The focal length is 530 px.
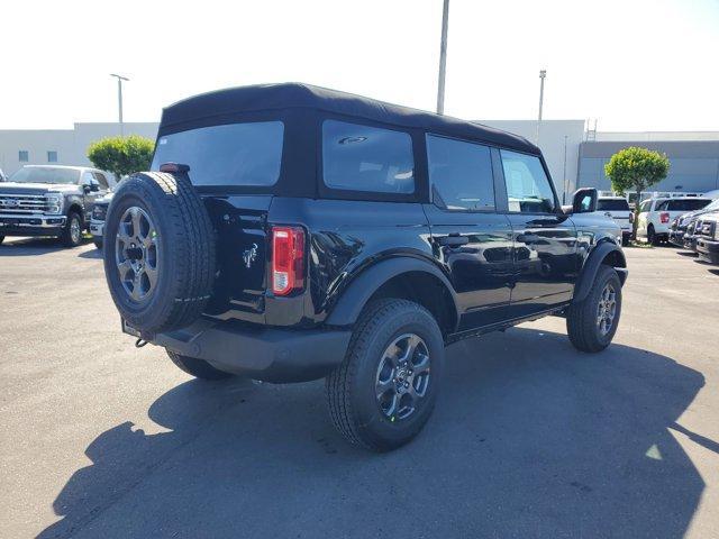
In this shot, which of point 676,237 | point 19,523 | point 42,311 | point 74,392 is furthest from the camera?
point 676,237

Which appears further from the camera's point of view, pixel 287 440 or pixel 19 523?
pixel 287 440

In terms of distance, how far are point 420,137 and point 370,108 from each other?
1.56ft

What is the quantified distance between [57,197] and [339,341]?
11.9 meters

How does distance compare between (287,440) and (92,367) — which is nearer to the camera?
(287,440)

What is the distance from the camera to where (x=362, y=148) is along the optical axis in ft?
10.2

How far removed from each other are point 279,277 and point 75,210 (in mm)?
12406

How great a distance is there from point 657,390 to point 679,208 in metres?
16.6

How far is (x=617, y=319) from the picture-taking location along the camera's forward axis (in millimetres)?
5375

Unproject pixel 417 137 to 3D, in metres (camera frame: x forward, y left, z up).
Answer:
(3.43, -0.38, 0.86)

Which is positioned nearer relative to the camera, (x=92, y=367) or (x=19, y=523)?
(x=19, y=523)

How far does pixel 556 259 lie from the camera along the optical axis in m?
4.51

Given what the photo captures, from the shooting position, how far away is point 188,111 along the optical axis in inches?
133

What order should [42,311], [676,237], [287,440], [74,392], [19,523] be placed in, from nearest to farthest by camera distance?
[19,523] → [287,440] → [74,392] → [42,311] → [676,237]

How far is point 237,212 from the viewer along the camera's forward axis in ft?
8.93

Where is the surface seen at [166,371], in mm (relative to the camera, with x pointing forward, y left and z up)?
(4469, 1633, -862)

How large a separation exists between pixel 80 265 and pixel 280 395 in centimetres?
788

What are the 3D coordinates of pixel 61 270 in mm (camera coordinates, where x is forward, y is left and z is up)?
(9562, 5408, -10)

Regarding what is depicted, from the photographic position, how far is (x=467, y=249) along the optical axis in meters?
3.57

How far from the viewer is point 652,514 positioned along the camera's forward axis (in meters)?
2.53

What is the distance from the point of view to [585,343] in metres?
5.06

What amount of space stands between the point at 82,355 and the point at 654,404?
4.77m

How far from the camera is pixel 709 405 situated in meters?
3.91
